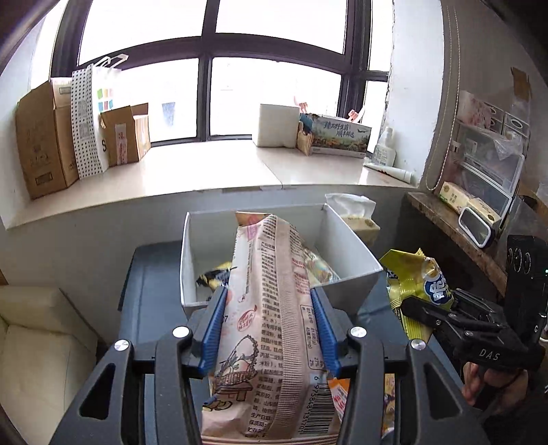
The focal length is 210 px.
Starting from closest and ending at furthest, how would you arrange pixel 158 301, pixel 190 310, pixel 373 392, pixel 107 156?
pixel 373 392 → pixel 190 310 → pixel 158 301 → pixel 107 156

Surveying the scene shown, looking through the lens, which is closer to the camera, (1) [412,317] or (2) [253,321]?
(2) [253,321]

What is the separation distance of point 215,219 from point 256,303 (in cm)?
31.9

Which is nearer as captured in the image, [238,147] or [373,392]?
[373,392]

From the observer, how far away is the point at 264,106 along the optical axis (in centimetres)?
67.7

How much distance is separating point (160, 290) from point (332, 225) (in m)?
0.374

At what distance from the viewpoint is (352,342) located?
0.076 metres

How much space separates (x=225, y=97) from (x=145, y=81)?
39.4 centimetres

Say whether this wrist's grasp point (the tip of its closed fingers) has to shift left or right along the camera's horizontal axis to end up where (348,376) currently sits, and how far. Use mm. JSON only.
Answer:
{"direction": "right", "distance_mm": 31}

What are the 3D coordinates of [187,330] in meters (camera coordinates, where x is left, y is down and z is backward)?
(0.036, 0.041, -0.080)

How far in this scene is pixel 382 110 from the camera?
749 millimetres

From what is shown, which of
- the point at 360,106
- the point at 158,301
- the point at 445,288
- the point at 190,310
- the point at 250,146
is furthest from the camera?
the point at 360,106

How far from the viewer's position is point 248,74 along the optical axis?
0.743 metres

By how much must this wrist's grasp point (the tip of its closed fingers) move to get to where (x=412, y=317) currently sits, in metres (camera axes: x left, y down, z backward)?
(-0.120, 0.033, -0.008)

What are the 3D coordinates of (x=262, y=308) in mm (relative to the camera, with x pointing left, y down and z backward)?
(4, 32, -89)

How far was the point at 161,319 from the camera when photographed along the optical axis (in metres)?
0.313

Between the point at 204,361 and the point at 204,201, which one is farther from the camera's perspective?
the point at 204,201

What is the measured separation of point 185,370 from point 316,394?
59 millimetres

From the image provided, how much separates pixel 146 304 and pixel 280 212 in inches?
12.64

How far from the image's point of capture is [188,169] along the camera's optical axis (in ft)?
1.758

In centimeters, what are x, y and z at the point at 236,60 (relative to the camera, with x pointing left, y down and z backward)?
(15.3, -79.3, -68.3)

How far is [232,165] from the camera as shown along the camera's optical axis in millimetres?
580

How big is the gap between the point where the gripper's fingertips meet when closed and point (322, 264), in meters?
0.272

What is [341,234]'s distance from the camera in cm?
39.6

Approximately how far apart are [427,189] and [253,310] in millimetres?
849

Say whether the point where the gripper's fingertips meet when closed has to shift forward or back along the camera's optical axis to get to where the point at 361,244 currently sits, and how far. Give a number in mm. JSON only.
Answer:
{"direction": "forward", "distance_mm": 207}

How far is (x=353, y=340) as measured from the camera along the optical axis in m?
0.075
